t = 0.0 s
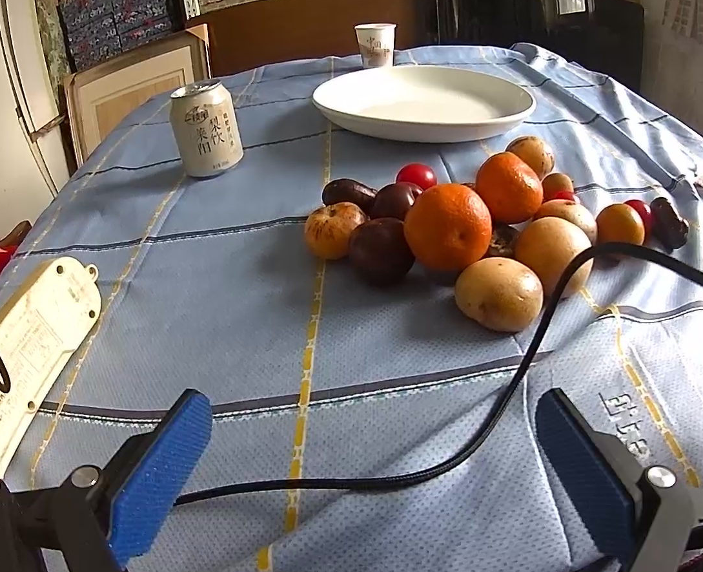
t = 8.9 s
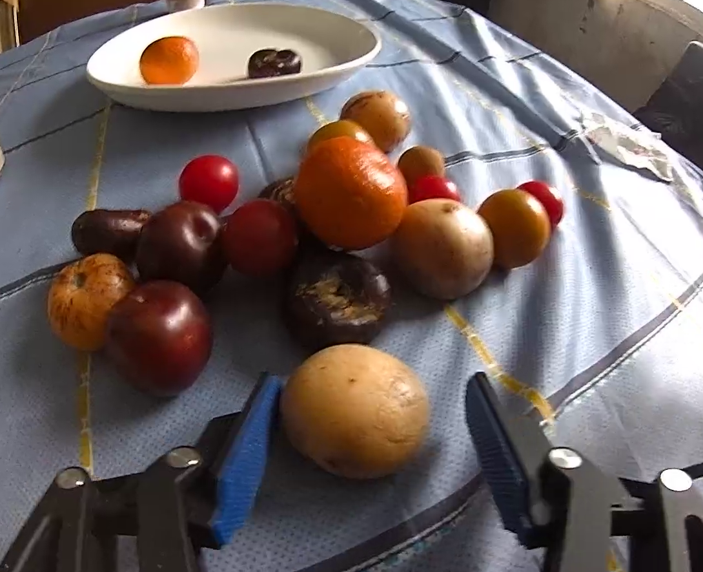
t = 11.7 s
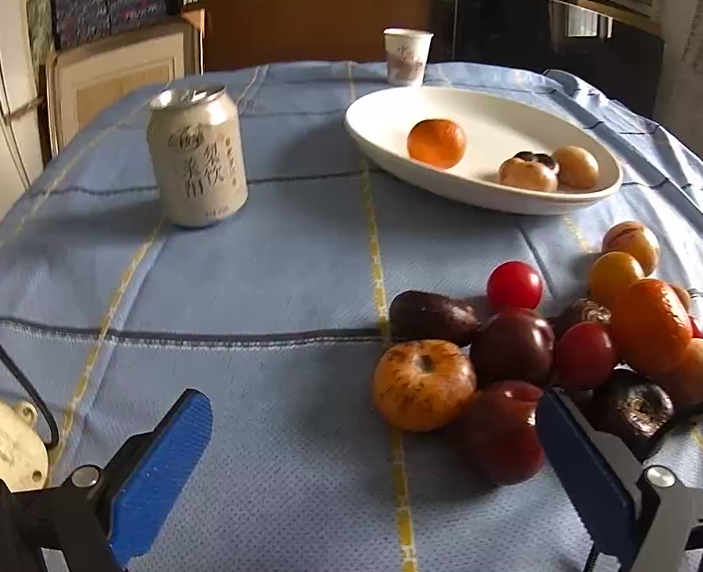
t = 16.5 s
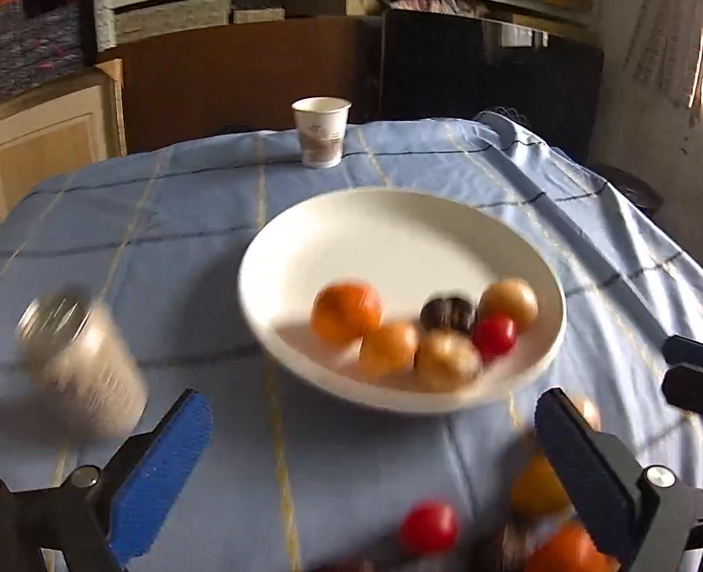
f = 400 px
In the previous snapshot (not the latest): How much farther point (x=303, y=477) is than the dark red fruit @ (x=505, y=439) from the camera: 20 mm.
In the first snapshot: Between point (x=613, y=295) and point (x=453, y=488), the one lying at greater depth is point (x=613, y=295).
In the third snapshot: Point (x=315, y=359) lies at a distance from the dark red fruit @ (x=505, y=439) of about 96 mm.
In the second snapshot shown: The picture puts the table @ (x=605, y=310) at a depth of 168 mm.
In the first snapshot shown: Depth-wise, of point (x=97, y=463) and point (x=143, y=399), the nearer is point (x=97, y=463).
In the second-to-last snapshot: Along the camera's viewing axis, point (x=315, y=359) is 186 mm out.
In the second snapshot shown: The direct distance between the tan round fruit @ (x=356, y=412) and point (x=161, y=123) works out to 248 mm.
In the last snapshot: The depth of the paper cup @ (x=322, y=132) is 482 mm.
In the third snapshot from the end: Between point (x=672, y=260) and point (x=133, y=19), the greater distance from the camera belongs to point (x=133, y=19).
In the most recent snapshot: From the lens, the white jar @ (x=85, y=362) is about 178 mm away.
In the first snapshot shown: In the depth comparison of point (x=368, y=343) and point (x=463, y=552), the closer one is point (x=463, y=552).
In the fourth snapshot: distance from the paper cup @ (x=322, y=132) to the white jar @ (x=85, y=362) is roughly 399 mm
